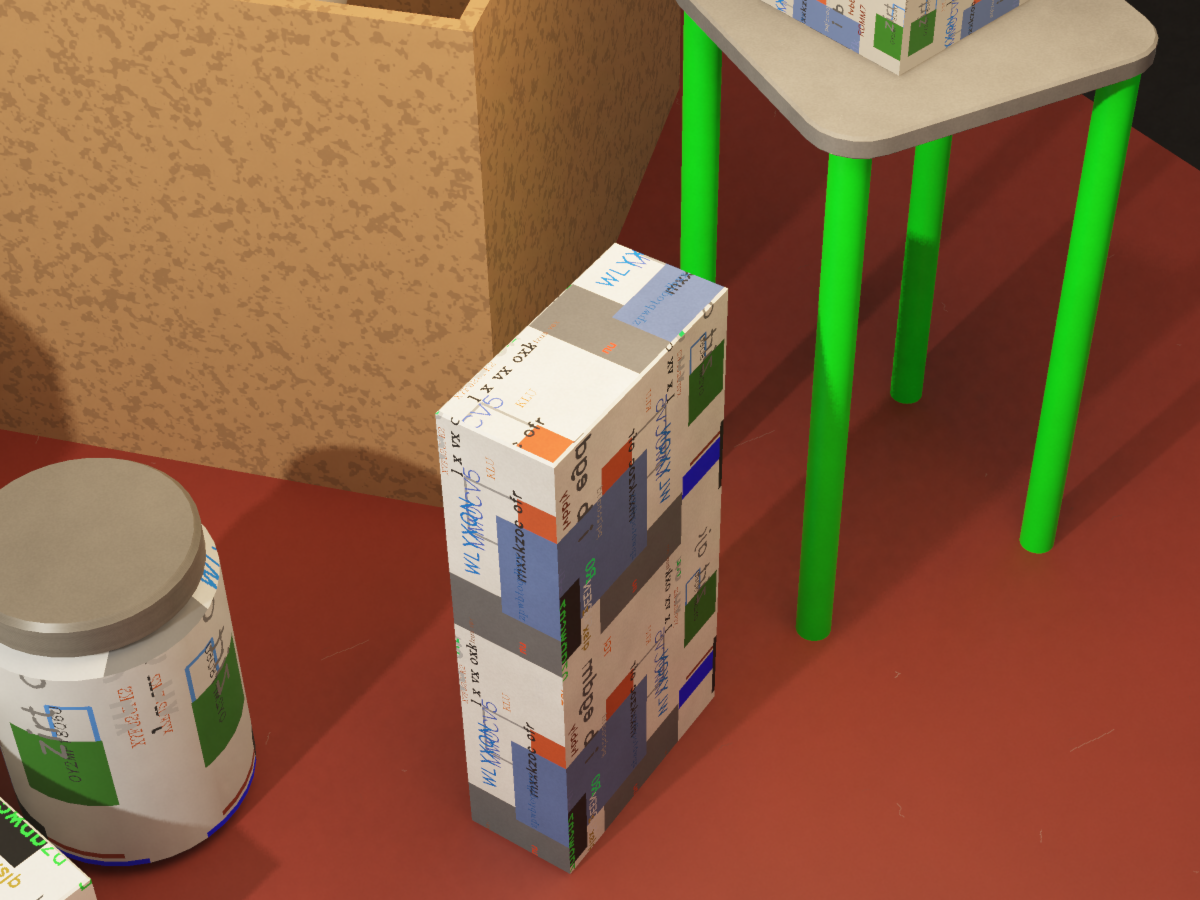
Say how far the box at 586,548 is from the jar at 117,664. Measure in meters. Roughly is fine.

0.15 metres

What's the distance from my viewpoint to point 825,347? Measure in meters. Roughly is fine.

0.70 metres

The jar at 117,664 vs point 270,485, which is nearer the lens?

the jar at 117,664

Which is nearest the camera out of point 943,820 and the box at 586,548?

the box at 586,548

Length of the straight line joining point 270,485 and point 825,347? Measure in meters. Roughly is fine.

0.26 metres

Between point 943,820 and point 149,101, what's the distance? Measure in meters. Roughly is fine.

0.36 metres

